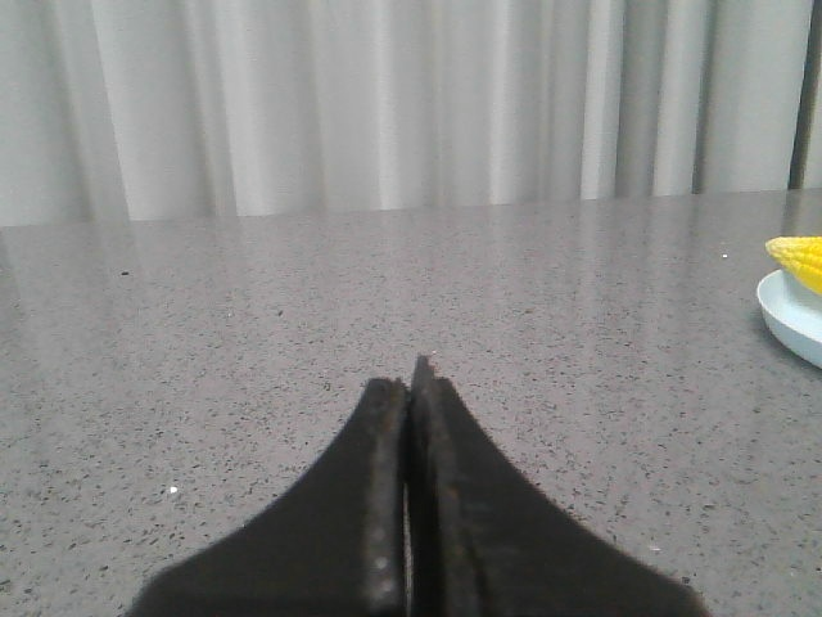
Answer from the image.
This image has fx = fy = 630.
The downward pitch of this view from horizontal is 22 deg.
